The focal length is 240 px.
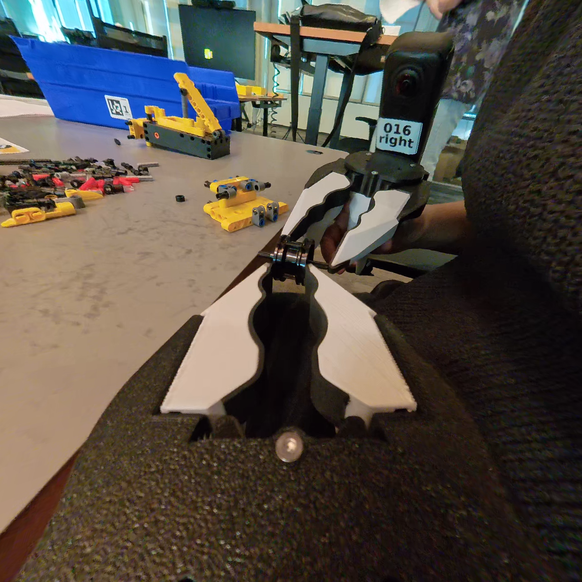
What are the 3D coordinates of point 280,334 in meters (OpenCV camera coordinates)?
(-0.005, 0.021, 0.117)

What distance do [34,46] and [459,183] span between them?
4839mm

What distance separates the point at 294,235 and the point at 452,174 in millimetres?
4712

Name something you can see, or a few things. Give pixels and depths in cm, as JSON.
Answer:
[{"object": "small yellow sub-assembly", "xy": [243, 204], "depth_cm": 20.8}]

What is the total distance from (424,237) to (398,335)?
215 mm

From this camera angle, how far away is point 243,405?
0.069 m

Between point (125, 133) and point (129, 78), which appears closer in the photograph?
point (129, 78)

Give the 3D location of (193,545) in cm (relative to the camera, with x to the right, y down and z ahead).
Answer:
(-1.6, 4.1, 4.0)

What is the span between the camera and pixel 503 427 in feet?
0.313

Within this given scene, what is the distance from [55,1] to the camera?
4.240m

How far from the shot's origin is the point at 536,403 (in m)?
0.095

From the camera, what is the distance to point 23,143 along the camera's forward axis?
0.300 metres

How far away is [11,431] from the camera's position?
72 mm

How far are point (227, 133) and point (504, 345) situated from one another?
0.610m

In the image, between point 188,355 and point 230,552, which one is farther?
point 188,355

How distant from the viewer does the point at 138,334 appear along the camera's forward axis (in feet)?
0.343

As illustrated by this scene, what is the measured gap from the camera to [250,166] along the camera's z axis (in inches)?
13.60

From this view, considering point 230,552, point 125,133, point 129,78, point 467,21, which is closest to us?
point 230,552
